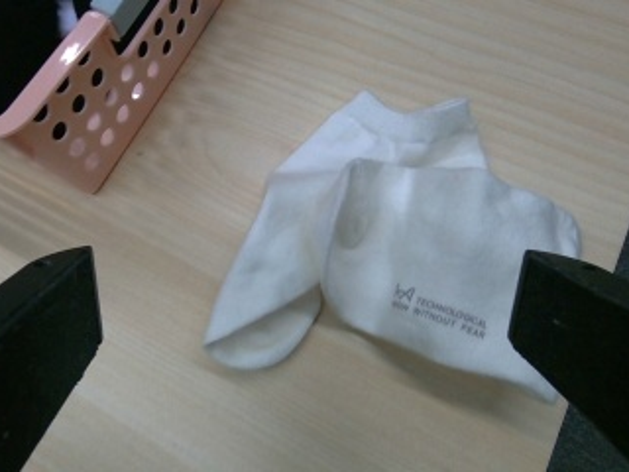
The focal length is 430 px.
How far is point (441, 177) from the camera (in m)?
0.179
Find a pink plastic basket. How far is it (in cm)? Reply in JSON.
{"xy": [79, 113], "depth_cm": 19.0}
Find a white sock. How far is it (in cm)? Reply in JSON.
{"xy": [435, 229], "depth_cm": 17.5}
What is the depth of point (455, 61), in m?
0.235
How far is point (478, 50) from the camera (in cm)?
23.6
